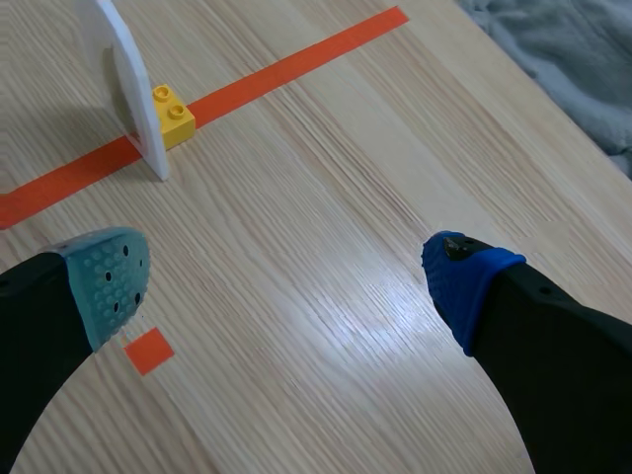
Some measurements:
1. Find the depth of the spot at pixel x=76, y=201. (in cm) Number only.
23.2
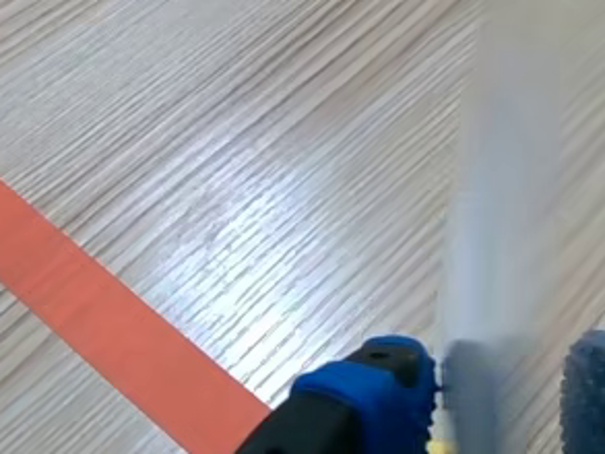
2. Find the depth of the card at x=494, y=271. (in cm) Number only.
20.7
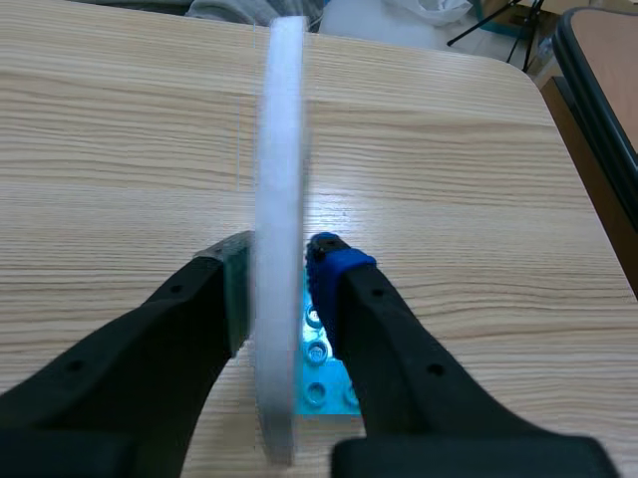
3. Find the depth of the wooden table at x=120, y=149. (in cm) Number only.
21.6
